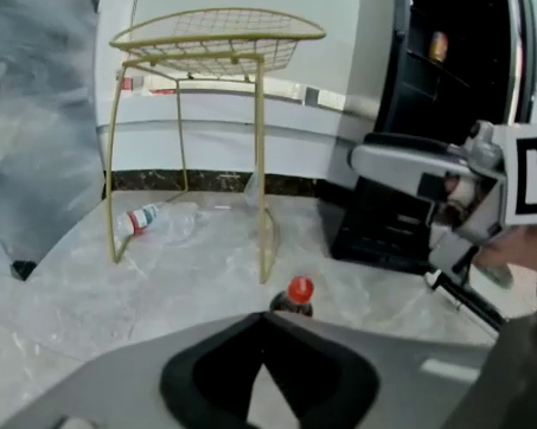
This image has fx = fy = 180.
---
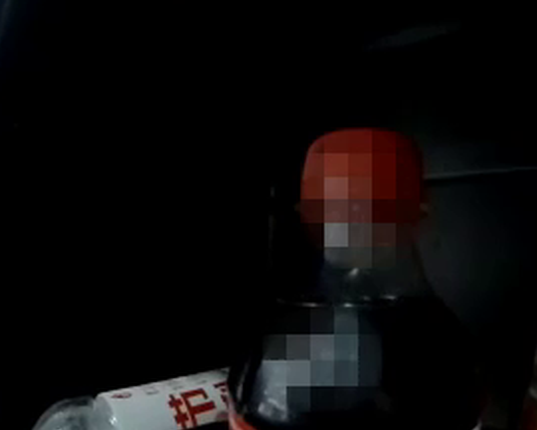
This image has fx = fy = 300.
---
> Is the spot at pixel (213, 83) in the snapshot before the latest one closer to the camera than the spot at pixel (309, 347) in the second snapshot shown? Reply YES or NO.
NO.
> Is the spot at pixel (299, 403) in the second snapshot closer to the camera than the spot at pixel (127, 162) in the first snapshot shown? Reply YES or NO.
YES.
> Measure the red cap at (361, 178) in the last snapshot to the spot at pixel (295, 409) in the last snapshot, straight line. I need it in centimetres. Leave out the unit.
3.9
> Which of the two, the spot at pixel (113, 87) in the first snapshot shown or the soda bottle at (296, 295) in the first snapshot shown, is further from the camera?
spot at pixel (113, 87) in the first snapshot shown
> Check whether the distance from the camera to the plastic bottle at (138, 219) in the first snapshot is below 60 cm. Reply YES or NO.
YES.
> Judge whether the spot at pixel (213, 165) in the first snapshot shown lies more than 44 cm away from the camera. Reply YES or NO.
YES.
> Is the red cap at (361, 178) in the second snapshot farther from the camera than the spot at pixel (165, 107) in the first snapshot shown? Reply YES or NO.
NO.
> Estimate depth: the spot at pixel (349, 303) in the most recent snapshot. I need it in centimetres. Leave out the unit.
4.6
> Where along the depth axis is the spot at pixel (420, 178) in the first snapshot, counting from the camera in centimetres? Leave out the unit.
10.5
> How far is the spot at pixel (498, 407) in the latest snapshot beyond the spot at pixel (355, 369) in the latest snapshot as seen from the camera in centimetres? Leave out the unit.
8.4
